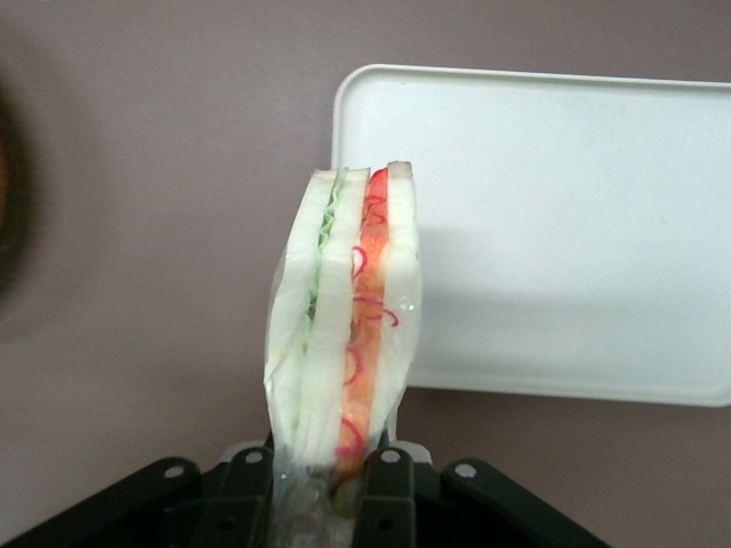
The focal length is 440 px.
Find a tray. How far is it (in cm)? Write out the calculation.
Pixel: (548, 228)
Opposite edges: (524, 393), (542, 74)
Size in pixels = √((542 - 524)² + (393 - 74)²) = 320 px
Real size ≈ 27.1 cm
Distance from the camera = focal length × real size / size in pixels = 440 × 27.1 / 320 = 37.3 cm
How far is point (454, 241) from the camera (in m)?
0.38
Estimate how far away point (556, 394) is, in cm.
40.0
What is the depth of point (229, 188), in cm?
38.0
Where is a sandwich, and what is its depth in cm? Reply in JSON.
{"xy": [344, 332], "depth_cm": 14.8}
